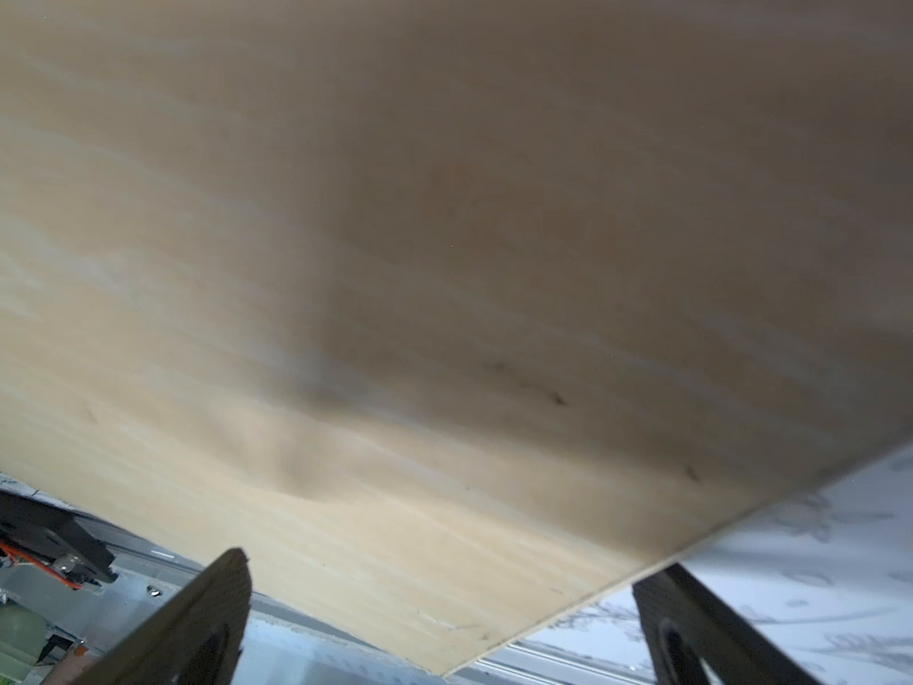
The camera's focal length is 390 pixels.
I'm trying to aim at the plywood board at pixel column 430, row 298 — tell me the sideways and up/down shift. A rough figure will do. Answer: left 0 in, up 3 in
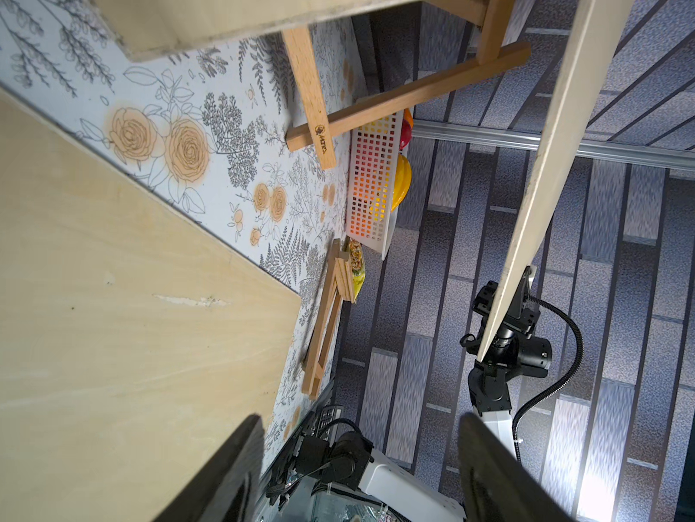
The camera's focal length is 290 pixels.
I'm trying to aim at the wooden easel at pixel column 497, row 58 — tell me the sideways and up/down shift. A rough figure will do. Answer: right 6 in, up 5 in
